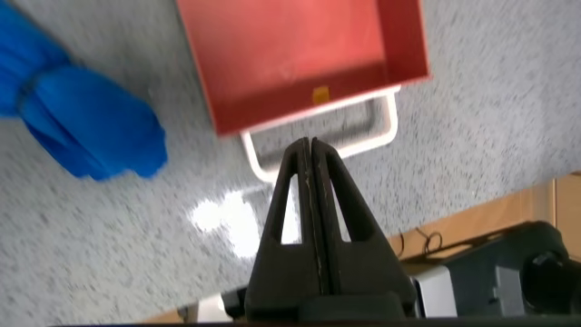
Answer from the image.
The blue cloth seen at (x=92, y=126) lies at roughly 19.5 centimetres from the camera.
